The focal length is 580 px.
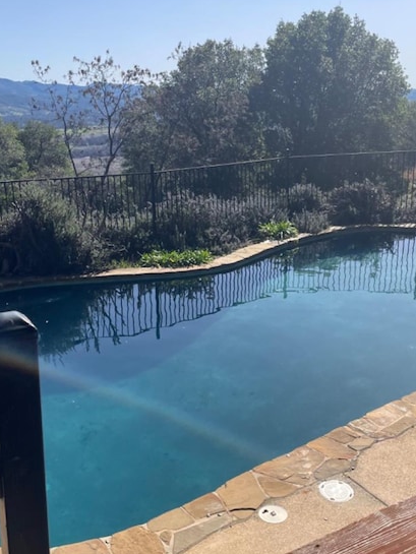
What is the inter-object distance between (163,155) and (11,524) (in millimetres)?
15326

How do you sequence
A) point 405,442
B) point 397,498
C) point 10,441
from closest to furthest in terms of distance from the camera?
1. point 10,441
2. point 397,498
3. point 405,442

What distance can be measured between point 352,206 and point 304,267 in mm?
2958

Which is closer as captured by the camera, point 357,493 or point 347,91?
point 357,493

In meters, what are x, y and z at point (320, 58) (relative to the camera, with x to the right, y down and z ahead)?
(2.93, -5.69, 15.24)

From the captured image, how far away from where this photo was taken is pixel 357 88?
15.4m

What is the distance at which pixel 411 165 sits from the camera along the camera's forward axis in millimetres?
13254

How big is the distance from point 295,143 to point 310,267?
7.70 meters

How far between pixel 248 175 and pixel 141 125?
4902 mm

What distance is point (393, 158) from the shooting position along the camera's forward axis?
13.7 meters

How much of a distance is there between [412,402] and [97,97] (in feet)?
41.4

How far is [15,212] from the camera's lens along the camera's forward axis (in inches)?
324

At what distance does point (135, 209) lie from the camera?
959 centimetres

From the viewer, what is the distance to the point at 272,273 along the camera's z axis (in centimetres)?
850

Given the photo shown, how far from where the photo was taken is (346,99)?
15.3 m

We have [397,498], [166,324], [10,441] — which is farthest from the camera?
[166,324]

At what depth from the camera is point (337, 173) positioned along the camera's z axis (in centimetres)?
1329

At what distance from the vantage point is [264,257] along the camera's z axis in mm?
9124

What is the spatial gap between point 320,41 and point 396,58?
6.69 ft

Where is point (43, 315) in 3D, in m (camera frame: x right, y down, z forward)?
(-1.98, 0.46, 7.03)

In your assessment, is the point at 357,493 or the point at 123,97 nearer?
the point at 357,493

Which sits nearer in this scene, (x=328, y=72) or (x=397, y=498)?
(x=397, y=498)

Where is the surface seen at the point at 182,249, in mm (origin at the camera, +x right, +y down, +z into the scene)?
(-388, -421, 8914)
